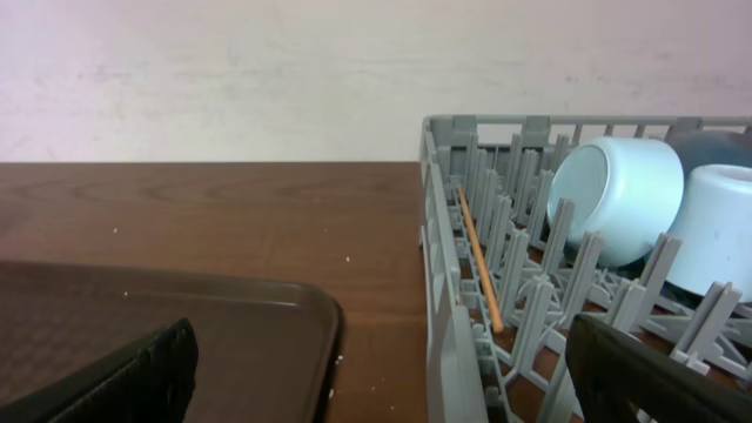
Q1. Would the tray at (76,309) remain out ahead of the end effector after it moves 5in forward? True or false?
A1. true

Q2. Please report the left/right offset of the tray at (76,309) from the gripper. (in inches)
A2. 10.5in left

